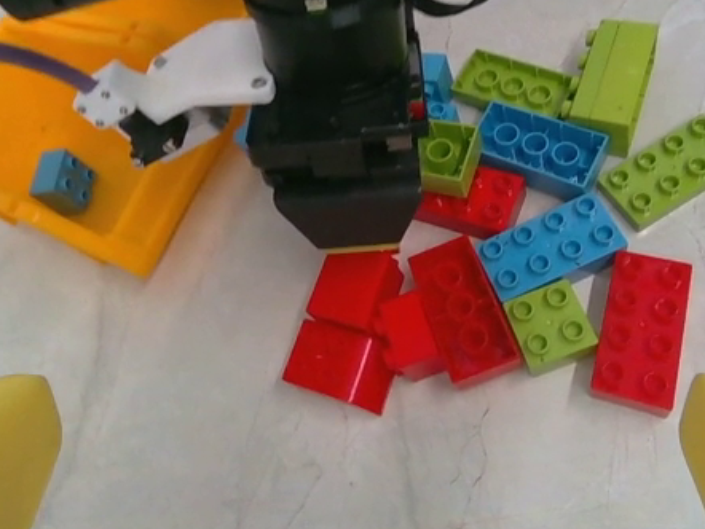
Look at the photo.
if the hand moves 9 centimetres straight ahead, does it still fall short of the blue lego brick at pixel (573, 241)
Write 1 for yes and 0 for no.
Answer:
1
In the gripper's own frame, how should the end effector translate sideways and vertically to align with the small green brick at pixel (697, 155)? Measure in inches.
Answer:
Right: 6.4 inches and down: 2.1 inches.
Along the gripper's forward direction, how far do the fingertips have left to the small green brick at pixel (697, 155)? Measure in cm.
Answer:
20.7 centimetres.
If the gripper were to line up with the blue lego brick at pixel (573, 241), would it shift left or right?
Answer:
Right.
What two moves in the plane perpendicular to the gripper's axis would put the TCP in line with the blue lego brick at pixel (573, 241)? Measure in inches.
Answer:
Right: 3.8 inches and down: 3.2 inches.
